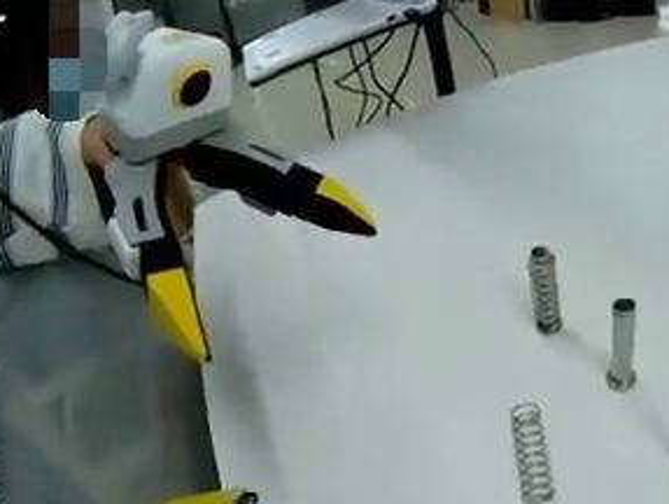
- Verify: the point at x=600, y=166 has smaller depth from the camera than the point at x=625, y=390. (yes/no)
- no
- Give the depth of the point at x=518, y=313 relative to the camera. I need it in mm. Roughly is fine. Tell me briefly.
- 300 mm or so.
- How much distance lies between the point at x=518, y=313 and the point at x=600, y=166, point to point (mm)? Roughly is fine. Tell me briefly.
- About 210 mm apart.
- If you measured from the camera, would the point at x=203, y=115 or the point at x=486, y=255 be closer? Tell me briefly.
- The closer one is the point at x=203, y=115.
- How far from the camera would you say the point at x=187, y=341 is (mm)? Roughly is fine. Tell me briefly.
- Maybe 225 mm.
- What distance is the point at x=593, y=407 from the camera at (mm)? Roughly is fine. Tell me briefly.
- Approximately 223 mm.
